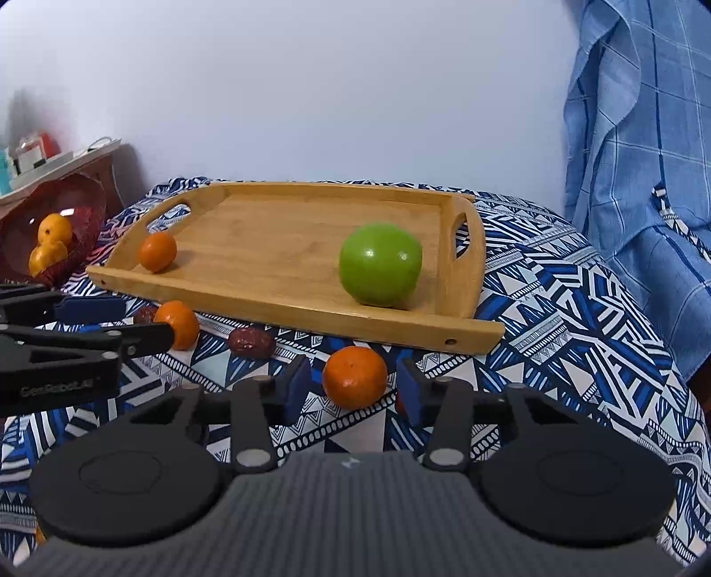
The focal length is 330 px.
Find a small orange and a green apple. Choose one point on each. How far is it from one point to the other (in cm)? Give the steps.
Small orange: at (354, 377), depth ≈ 16.7 cm
Green apple: at (381, 257), depth ≈ 20.5 cm
Difference in the image plane ≈ 6.7 cm
Depth difference = 20.5 − 16.7 = 3.8 cm
Total distance = √(difference in the image plane² + depth difference²) = √(6.7² + 3.8²) = 7.7 cm
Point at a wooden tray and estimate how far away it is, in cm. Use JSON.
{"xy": [257, 247], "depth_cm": 31.5}
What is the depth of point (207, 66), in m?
0.499
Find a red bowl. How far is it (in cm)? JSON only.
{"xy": [77, 197], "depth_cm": 37.8}
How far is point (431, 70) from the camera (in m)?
0.465
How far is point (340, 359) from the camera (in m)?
0.175
